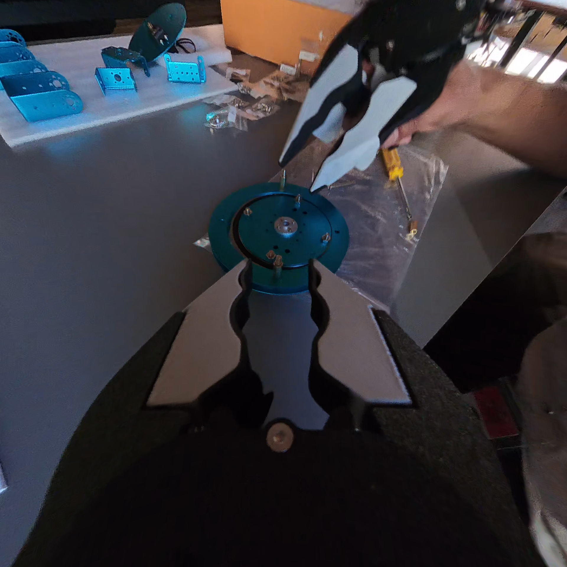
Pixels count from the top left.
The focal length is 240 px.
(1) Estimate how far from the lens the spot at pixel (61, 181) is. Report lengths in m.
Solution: ~0.246 meters
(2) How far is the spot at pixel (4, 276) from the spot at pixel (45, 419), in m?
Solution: ~0.124 meters
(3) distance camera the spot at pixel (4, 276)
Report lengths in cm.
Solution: ~18.7 centimeters
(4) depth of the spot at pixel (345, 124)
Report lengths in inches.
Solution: ~9.2 inches
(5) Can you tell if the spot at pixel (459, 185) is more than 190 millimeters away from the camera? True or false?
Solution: true
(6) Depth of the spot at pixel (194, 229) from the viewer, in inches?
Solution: ~9.0 inches
